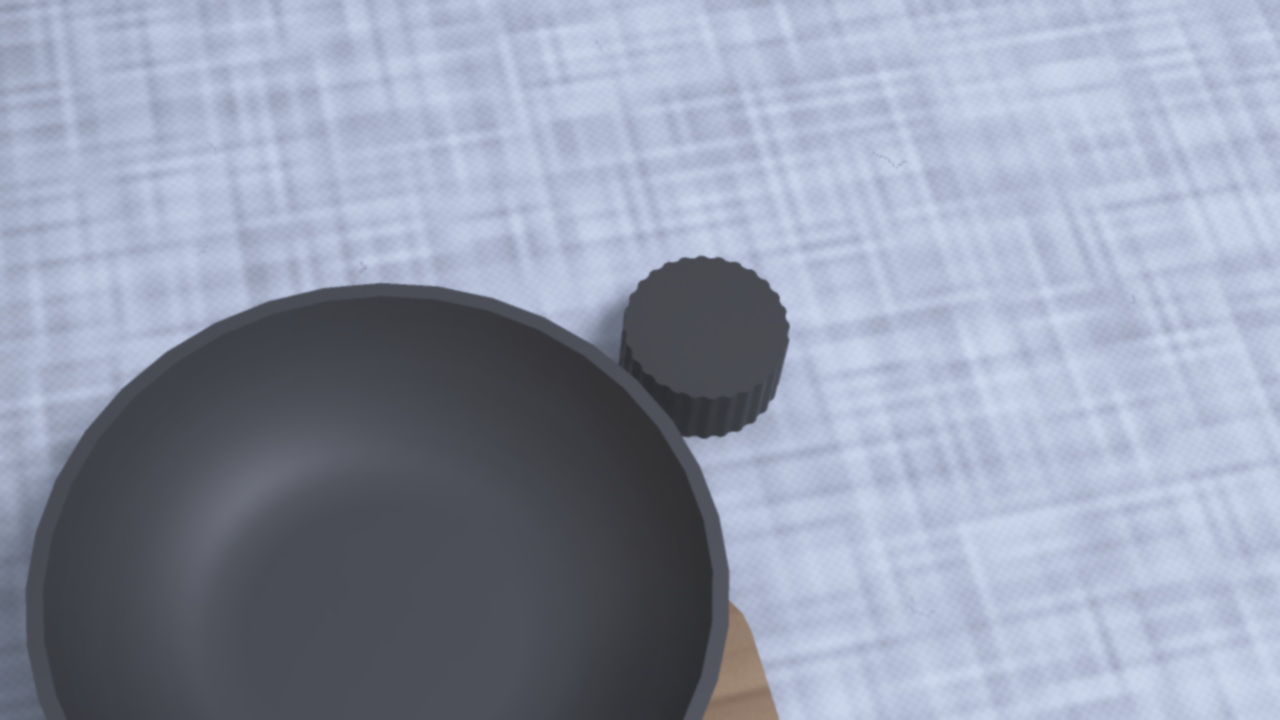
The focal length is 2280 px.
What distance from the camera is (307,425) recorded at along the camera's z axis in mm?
437

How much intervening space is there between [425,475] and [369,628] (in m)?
0.033

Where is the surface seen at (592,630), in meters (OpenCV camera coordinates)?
(-0.009, 0.050, 0.423)

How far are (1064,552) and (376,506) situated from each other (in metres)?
0.135

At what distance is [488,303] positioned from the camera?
0.434 m

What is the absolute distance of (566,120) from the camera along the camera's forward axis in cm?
49.2

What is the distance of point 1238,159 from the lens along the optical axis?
0.500 meters

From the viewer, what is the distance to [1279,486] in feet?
1.506

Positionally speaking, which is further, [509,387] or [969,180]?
[969,180]

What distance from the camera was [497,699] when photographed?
1.369ft

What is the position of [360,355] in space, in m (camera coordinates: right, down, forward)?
(-0.054, -0.001, 0.437)

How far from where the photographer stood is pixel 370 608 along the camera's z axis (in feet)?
1.393

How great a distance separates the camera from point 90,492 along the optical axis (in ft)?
1.353

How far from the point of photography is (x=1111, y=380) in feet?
1.538

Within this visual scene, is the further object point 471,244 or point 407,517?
point 471,244

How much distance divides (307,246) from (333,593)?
0.082 meters

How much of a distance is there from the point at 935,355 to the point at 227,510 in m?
0.147

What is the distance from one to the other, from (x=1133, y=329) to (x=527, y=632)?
0.146 m

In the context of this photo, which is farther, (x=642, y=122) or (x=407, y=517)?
(x=642, y=122)

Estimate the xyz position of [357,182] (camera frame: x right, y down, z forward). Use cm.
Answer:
(-6.0, -3.7, 48.1)

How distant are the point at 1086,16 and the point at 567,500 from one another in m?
0.177
